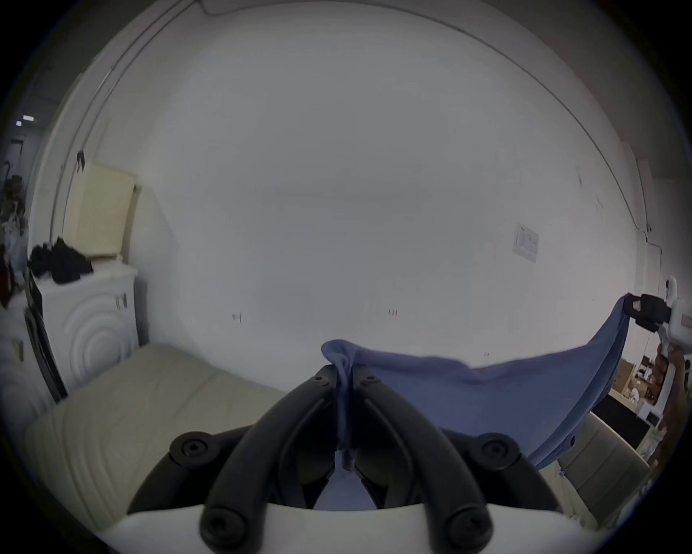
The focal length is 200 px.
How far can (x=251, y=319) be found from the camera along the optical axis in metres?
0.790

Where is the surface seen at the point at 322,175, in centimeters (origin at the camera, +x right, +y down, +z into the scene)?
(-9.3, -39.8, 73.3)

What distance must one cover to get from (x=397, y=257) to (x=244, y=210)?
0.646m

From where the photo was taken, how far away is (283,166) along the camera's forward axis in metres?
0.721

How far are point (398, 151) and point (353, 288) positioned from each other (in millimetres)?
596

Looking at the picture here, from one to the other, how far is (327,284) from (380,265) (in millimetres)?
217

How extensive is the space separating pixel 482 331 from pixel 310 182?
3.399ft

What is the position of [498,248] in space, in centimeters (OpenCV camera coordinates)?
(72.4, -14.1, 79.8)

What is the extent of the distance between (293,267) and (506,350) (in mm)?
1192

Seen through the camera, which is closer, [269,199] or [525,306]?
[269,199]

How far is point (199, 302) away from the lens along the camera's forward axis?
0.774 m

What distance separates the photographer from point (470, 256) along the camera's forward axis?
0.796 meters

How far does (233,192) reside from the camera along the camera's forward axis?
72.6 cm

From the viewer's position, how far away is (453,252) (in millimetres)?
790

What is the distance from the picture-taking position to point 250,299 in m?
0.781

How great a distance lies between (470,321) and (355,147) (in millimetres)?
919

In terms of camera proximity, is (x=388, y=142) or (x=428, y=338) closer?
(x=388, y=142)

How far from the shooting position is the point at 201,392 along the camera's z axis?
58.5 centimetres

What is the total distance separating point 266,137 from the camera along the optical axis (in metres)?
0.699

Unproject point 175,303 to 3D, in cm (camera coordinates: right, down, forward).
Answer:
(-83.3, 12.7, 77.0)
